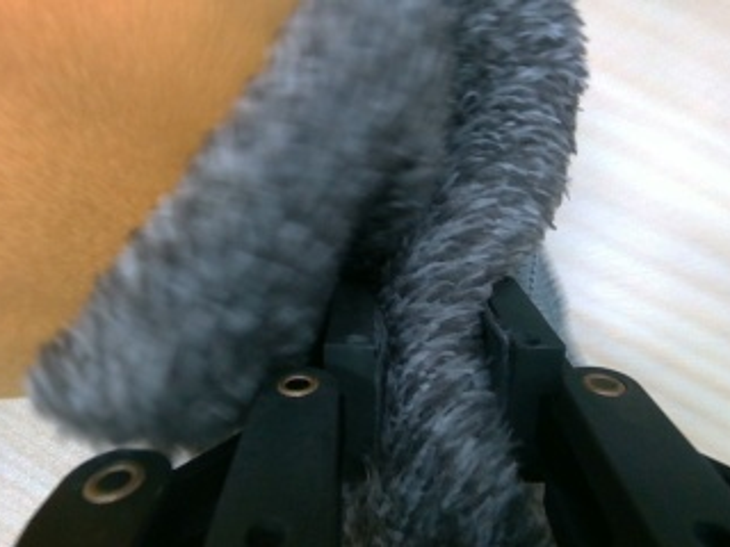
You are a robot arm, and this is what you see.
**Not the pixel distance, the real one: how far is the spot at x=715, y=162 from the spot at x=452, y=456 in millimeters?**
Roughly 131 mm.

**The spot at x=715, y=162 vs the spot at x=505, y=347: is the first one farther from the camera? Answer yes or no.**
Yes.

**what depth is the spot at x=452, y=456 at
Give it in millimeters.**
Roughly 72 mm.

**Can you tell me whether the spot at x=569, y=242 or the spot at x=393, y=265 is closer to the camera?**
The spot at x=393, y=265.

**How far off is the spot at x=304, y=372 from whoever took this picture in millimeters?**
Roughly 75 mm.

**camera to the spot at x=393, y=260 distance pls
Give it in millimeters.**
Roughly 92 mm.

